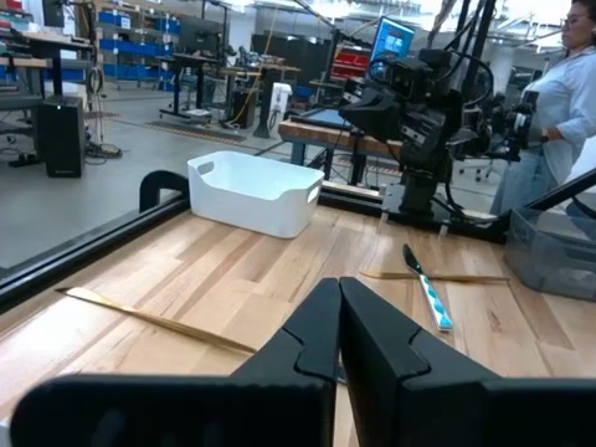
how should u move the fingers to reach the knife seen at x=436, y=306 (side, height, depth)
Approximately 14 cm right, 19 cm down and 32 cm forward.

